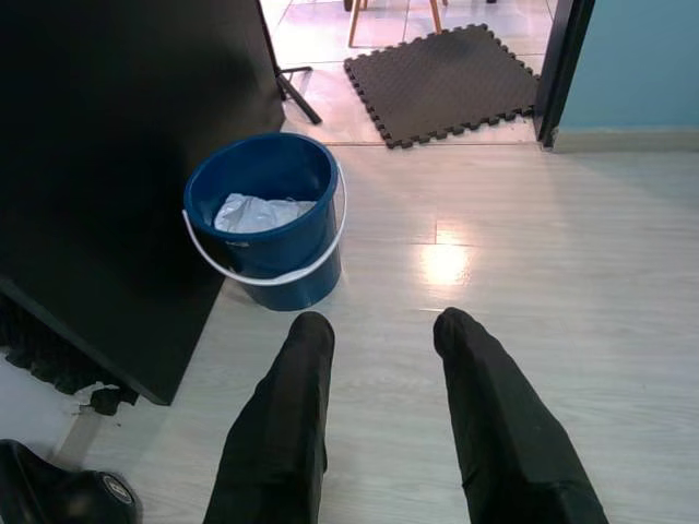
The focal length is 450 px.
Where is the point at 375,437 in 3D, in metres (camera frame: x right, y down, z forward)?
(0.036, 0.293, 0.745)

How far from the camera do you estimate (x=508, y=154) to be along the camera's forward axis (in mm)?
1117

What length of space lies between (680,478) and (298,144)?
2.666ft

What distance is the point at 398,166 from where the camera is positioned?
3.725ft

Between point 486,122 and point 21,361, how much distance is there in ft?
3.701

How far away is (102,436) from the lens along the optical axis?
788mm

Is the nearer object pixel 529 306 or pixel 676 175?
pixel 529 306

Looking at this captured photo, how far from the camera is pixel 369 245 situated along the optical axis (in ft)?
3.256

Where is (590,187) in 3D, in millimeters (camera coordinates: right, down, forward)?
(537, -167, 1017)

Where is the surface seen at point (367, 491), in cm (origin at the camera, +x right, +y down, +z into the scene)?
(2.2, 35.9, 69.6)

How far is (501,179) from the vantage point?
3.494ft

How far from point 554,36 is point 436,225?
515 mm

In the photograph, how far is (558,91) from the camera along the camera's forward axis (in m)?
1.003

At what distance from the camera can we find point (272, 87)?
118.6 cm

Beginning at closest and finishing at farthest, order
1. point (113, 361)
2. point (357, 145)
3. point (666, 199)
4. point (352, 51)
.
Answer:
point (113, 361) < point (666, 199) < point (357, 145) < point (352, 51)

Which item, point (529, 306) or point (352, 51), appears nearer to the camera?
point (529, 306)

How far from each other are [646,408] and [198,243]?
79.1 cm

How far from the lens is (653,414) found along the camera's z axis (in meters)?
0.716

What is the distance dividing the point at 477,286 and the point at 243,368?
48.2 centimetres

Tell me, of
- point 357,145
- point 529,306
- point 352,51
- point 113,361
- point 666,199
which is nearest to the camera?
point 113,361

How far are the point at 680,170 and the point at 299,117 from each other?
3.184ft

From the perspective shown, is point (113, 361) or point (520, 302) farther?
point (520, 302)

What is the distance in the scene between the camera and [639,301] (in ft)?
2.755
